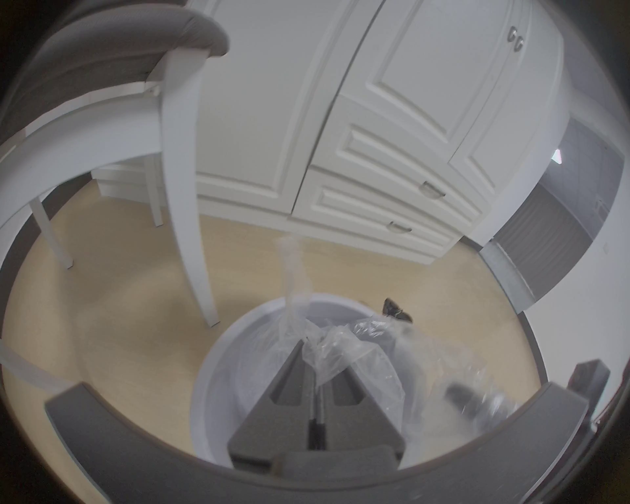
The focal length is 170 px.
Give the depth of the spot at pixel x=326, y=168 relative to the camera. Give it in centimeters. 41.9 centimeters
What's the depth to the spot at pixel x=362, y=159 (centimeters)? 40.2 centimeters
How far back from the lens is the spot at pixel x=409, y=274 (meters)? 0.708 meters
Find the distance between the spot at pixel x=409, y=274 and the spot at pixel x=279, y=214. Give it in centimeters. 61.2 centimeters
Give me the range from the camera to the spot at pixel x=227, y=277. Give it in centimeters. 40.5 centimeters
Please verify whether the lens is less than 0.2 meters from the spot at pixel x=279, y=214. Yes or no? No
